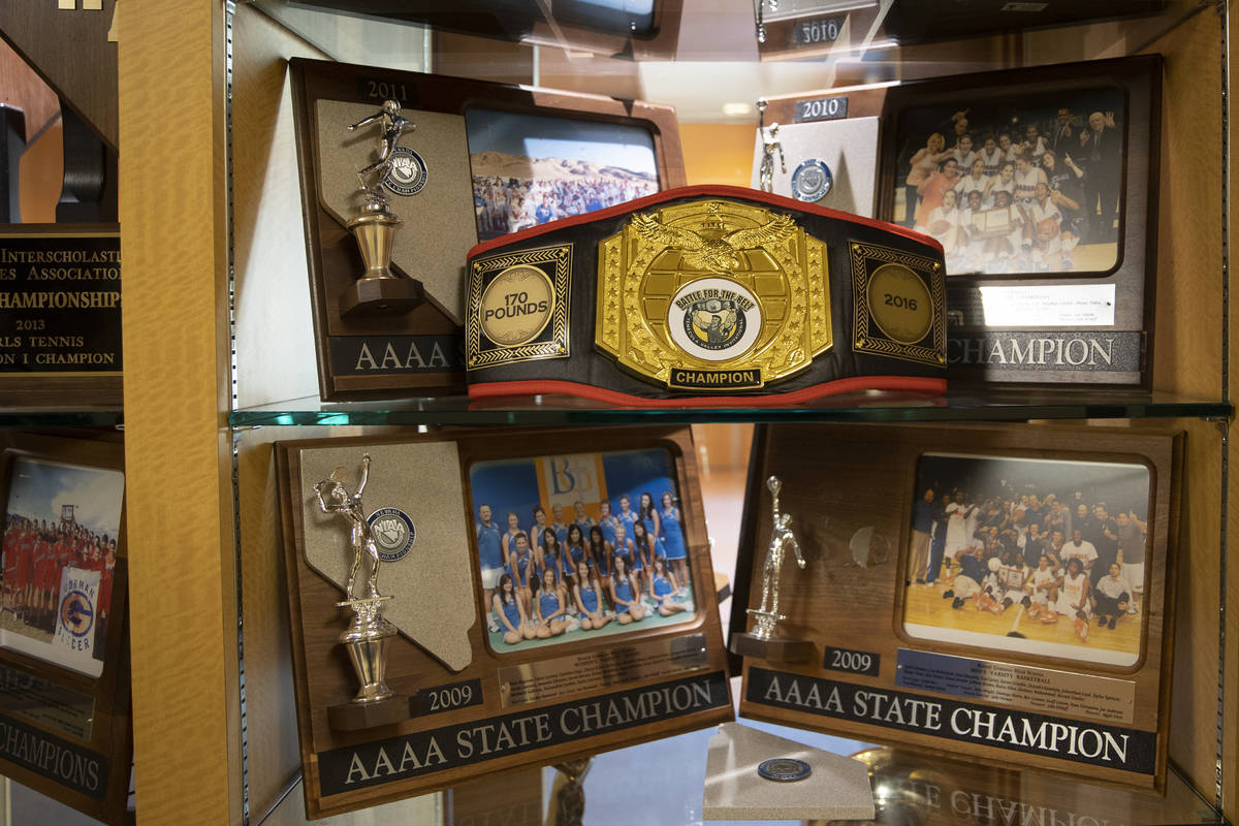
Checking: how far is the gold trophy figurine at pixel (379,229) from the silver trophy figurine at pixel (366,614)? [meters] A rough figure will do.
Answer: 0.4 m
How long would a straight line from the state-shaped cutout at pixel (432,548) to pixel (168,32) be? [meters] A rough figure will do.
Answer: 0.6 m
Depth of the silver trophy figurine at pixel (366,614) from the viewer? [meters] A rough figure will do.
Answer: 1.4 m
How far is the state-shaped cutout at pixel (432,548) from me, looking through this camera? [meters] A rough figure will do.
Answer: 1.5 m
I need to know which is nearer the camera, pixel (1053,296) or pixel (168,32).
Answer: Pixel (168,32)
What's the range from the camera to the gold trophy figurine at pixel (379,229)? [meters] A rough figure will do.
Answer: 1.5 m
What distance separates pixel (412,550) from the camera? [meters] A rough figure will do.
Answer: 1.5 m
